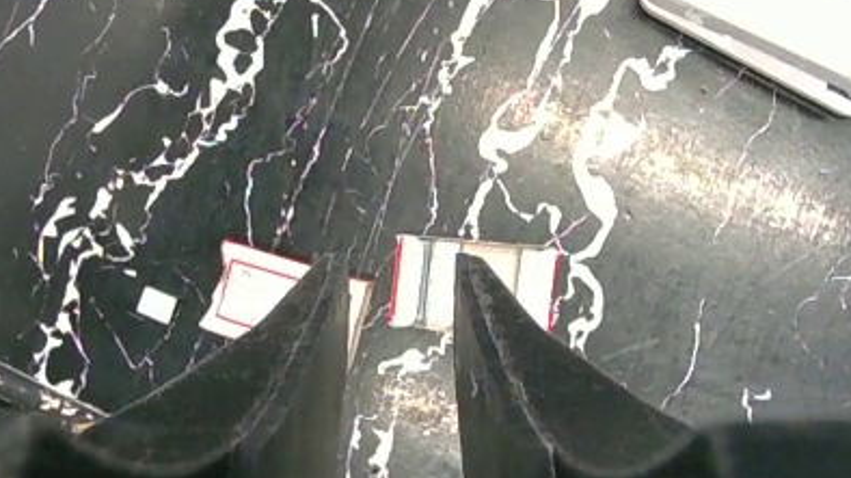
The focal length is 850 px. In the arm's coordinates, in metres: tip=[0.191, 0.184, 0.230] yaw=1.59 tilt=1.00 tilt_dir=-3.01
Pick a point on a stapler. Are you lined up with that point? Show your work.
Stapler: pixel (811, 37)
Spot straight below the gripper: (496, 274)
Offset right in the picture ≈ 0.118 m
Offset up in the picture ≈ 0.085 m
Picture right, in the arm's axes = (cos(yaw), sin(yaw)) = (cos(1.59), sin(1.59)) = (-0.019, 1.000)
Picture up, in the arm's axes = (-sin(yaw), cos(yaw)) = (-1.000, -0.019)
Move = offset right × picture right + offset up × picture up = 0.118 × (-0.019, 1.000) + 0.085 × (-1.000, -0.019) = (-0.087, 0.116) m
Target = tip + move = (0.191, 0.184) + (-0.087, 0.116) = (0.104, 0.300) m
Distance to move = √((-0.087)² + 0.116²) = 0.145 m
Lined up (within 0.02 m)? 0.145 ≥ 0.02, so no
